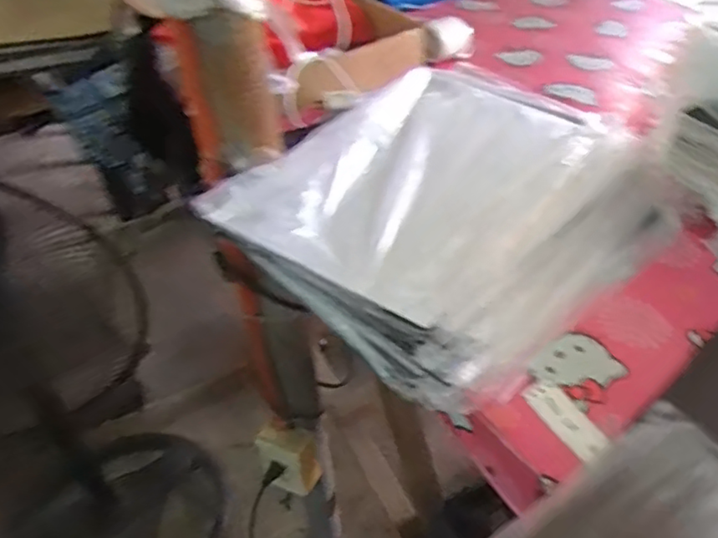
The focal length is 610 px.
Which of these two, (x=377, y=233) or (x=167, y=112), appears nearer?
(x=377, y=233)

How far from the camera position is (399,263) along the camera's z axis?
54.9 cm

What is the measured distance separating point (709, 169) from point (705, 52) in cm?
12.3

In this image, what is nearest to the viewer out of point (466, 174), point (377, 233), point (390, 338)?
point (390, 338)

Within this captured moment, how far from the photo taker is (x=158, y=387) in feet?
4.993

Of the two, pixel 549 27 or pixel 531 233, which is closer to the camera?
pixel 531 233

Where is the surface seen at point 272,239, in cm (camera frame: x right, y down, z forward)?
(-7.3, -2.7, 57.3)

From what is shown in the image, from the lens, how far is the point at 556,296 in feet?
1.756

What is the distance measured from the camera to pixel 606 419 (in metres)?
0.473

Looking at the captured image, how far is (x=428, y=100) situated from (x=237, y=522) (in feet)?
3.206

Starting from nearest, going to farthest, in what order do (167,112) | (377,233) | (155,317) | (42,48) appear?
(377,233)
(167,112)
(42,48)
(155,317)

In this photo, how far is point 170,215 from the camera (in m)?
1.340

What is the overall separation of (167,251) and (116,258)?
0.106 metres

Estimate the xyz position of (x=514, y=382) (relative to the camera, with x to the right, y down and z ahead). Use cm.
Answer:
(13.0, 9.4, 48.8)

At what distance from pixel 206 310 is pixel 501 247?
3.569ft

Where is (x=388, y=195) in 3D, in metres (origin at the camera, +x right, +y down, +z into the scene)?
(0.033, -0.076, 0.624)

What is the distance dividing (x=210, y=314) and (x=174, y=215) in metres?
0.281

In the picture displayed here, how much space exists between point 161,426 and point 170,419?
0.023 meters

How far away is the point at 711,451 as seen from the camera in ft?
1.338

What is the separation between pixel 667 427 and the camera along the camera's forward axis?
0.429 m

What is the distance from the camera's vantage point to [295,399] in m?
0.931

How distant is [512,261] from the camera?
0.528 meters

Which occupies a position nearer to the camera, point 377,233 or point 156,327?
point 377,233
